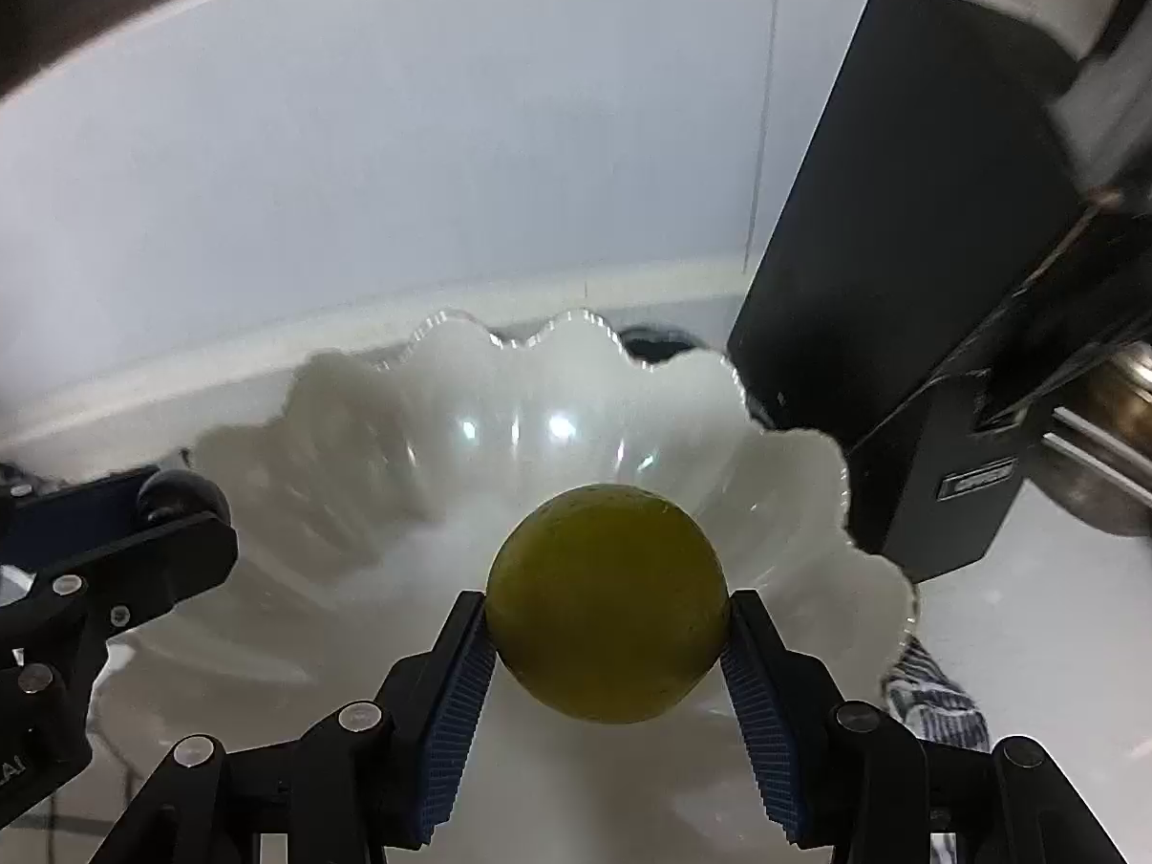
What's the grasp width for the larger yellow-green fruit at <607, 592> in cm? Use a full sentence. The physical width of the larger yellow-green fruit at <607, 592> comes out to 4.4 cm.
What depth would a depth sensor at the camera report for the larger yellow-green fruit at <607, 592> in cm? Use a full sentence. The range from the camera to the larger yellow-green fruit at <607, 592> is 9.8 cm.
